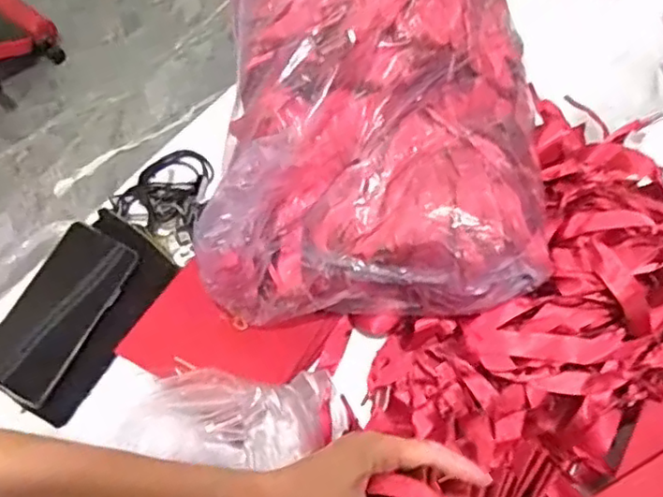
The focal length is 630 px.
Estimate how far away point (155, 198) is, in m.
0.640
